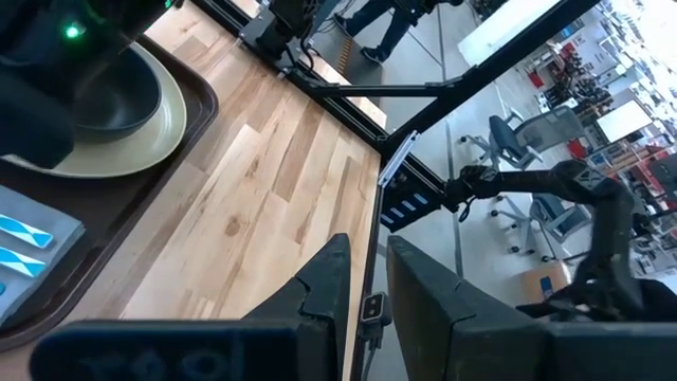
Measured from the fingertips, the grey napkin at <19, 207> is 39.9 cm away.
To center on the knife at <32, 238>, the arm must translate left.
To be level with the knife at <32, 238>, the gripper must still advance 19.7 cm.
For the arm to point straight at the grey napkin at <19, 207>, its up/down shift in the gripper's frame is 7.3 cm down.
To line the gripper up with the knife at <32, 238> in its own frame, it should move 31.1 cm left and 9.9 cm down.
